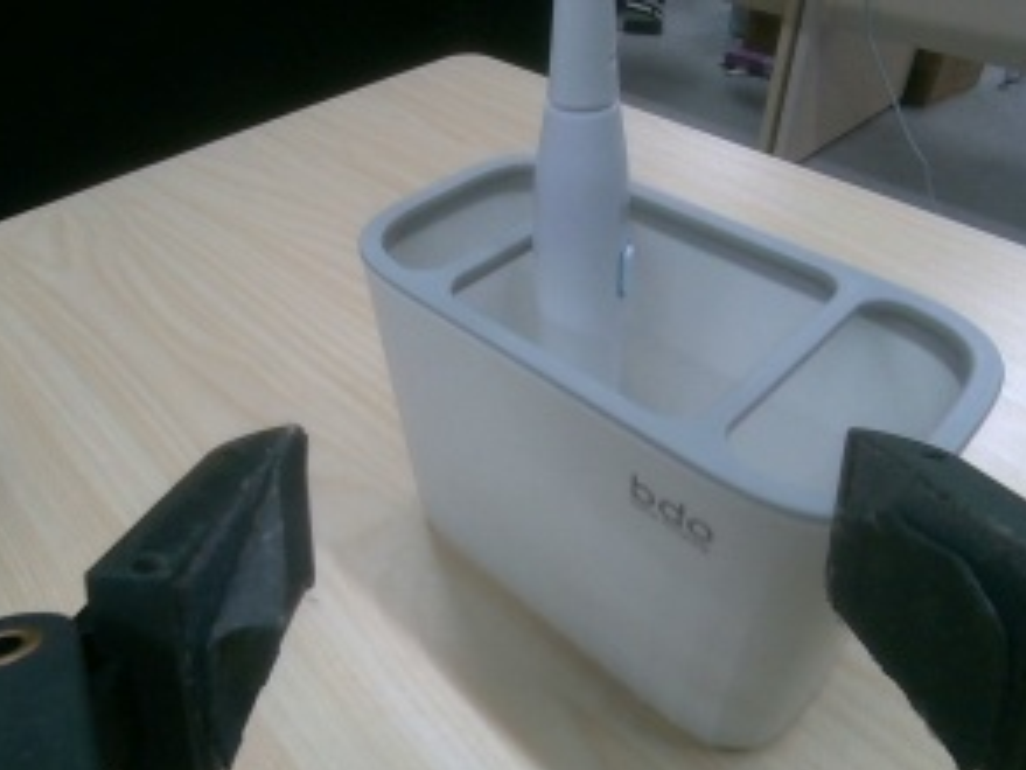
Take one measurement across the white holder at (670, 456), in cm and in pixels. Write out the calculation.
True size ≈ 13.0 cm
Edges: (496, 575), (776, 239)
Apparent size = √((776 − 496)² + (575 − 239)²) = 437 px
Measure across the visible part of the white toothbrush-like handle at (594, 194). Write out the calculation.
True size ≈ 2.2 cm
Edges: (537, 194), (628, 194)
Apparent size = 628 − 537 = 91 px
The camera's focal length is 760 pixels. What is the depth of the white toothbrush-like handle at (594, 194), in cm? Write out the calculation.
Distance from the camera = focal length × true size ÷ apparent size = 760 × 2.2 ÷ 91 = 18.4 cm
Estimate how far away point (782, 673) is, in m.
0.18
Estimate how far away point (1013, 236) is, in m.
1.69
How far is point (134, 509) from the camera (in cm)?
28.4
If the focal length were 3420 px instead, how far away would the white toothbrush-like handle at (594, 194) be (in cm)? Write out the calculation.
Distance from the camera = focal length × true size ÷ apparent size = 3420 × 2.2 ÷ 91 = 82.7 cm
